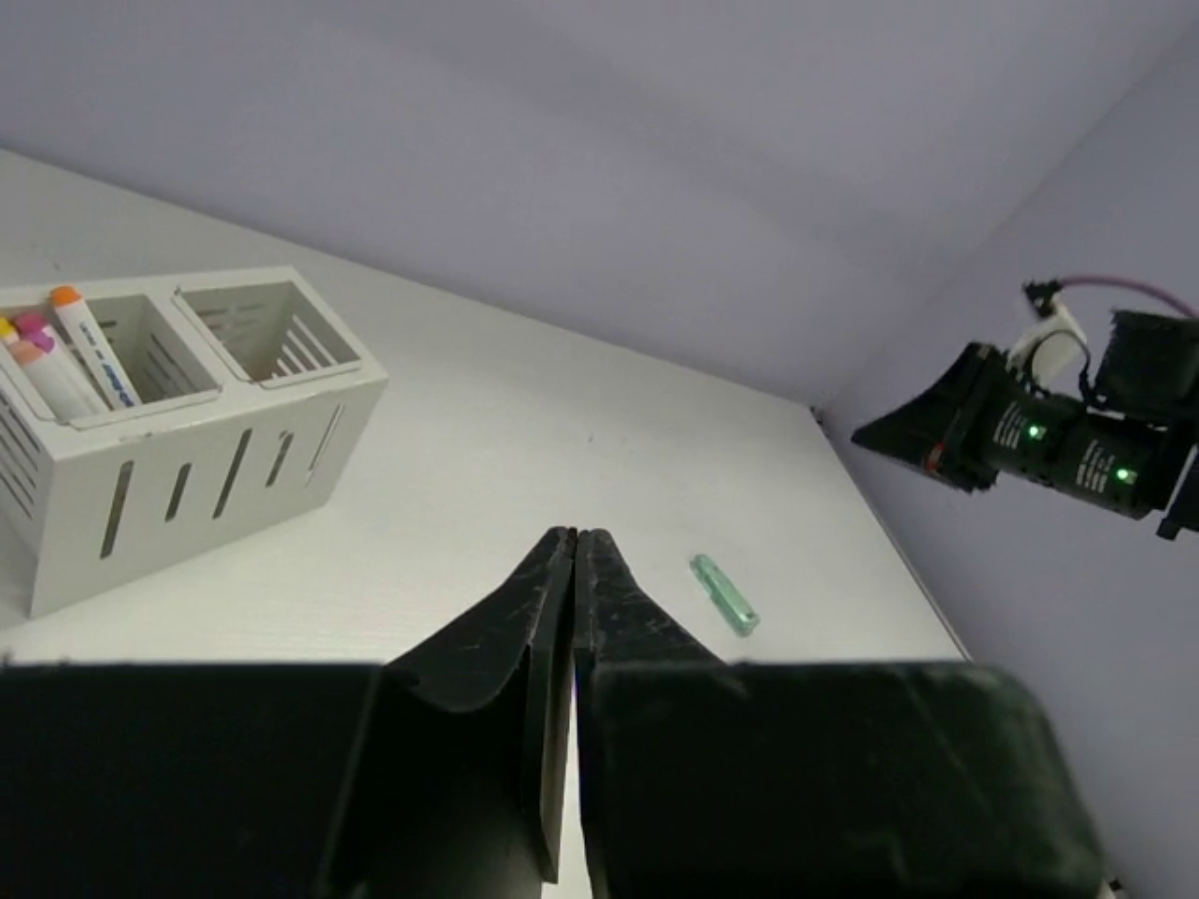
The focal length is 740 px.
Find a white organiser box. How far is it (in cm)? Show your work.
Location: (259, 388)
Endpoints: (125, 282), (227, 542)
Apparent size = sqrt((227 - 125)**2 + (542 - 282)**2) = 279 px
Actual size ~ 15.9 cm
Distance from the camera = focal length * actual size / apparent size = 740 * 15.9 / 279 = 42.2 cm
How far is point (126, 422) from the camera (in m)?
0.331
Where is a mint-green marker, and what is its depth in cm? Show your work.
Location: (739, 613)
Endpoints: (694, 556), (752, 630)
Apparent size = sqrt((752 - 694)**2 + (630 - 556)**2) = 94 px
Actual size ~ 8.4 cm
Distance from the camera = focal length * actual size / apparent size = 740 * 8.4 / 94 = 66.1 cm
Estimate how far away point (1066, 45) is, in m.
0.795
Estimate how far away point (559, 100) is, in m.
0.700
